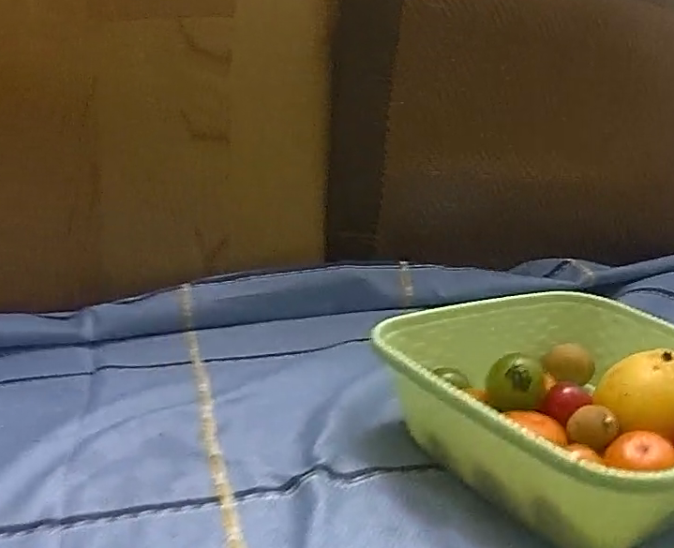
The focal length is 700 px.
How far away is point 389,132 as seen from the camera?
0.486 m

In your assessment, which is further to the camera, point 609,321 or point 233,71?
point 233,71

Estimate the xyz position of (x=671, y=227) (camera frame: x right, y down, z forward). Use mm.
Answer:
(297, -53, 581)

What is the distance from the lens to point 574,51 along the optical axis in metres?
0.494

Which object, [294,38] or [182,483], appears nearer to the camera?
[182,483]

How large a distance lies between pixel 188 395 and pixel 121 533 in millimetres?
122

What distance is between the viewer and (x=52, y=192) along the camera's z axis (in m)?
0.441

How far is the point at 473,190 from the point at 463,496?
285 mm

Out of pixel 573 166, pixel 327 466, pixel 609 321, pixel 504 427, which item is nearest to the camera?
pixel 504 427

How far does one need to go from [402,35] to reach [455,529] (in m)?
0.333

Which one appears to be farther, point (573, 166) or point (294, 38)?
point (573, 166)

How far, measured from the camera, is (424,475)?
29.8cm

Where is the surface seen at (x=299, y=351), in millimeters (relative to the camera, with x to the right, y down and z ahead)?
(-23, 48, 432)

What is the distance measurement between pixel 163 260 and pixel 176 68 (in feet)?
0.430

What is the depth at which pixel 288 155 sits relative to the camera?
47.8 cm

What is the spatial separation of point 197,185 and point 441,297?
18.7cm

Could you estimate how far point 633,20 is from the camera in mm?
497

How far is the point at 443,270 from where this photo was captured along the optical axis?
19.82 inches

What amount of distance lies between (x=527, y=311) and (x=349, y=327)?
0.413 feet

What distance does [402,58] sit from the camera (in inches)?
18.36

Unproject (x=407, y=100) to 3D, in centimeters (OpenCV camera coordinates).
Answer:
(4.7, -12.3, 48.0)

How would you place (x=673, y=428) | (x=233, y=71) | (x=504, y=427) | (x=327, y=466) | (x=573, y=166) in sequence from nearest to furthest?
1. (x=504, y=427)
2. (x=673, y=428)
3. (x=327, y=466)
4. (x=233, y=71)
5. (x=573, y=166)

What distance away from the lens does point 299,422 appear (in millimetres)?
342
